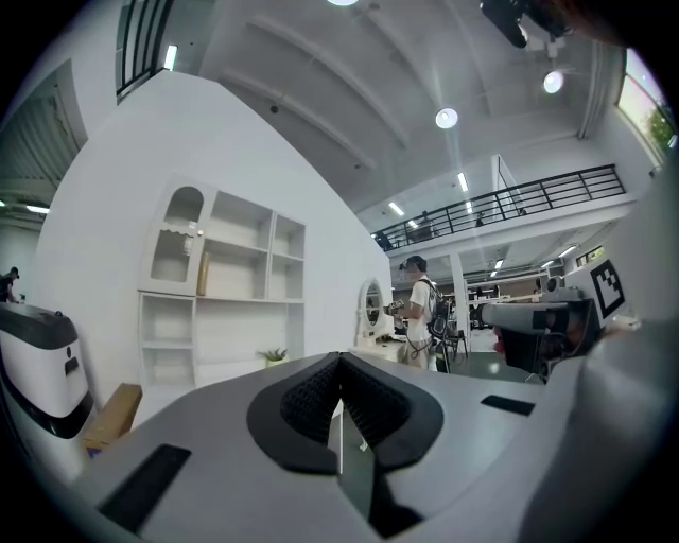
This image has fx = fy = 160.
Prompt: Need the camera-distance difference: the surface at (422, 160) minus the surface at (258, 171). Answer in cm. Round it.
Response: It's 198 cm farther away.

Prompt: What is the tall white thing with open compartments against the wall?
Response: It is a white shelving cabinet.

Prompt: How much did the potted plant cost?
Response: I can't tell the plant's price from the photo.

Prompt: Say which is nearer to the lens: the surface at (431, 150) or the spot near (202, 274).
Response: It's the spot near (202, 274).

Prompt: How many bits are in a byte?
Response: Eight bits

Prompt: Report the depth value at the surface at (389, 373). Answer in cm. Round it.
Response: The depth is 7 cm.

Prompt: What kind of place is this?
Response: A large indoor hall with an upper balcony

Prompt: please estimate depth for the surface at (378, 170)
Answer in cm. Round it.
Response: 383 cm, roughly.

